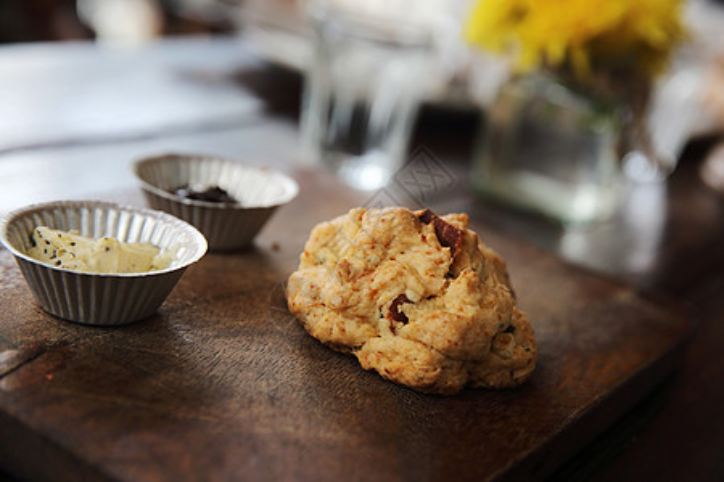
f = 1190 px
> Camera distance of the baked scone on board at pixel [412, 301] (centimeters)? Digits only.
40.0
> Camera distance of the small metal dish at pixel [216, 214] (centimeters)? Digits only.
44.4
> Camera distance of the clear glass vase (centimeters)? Digits only.
61.5
> Camera distance of the dark jam in dish at pixel [205, 195] (centimeters)? Digits only.
44.9
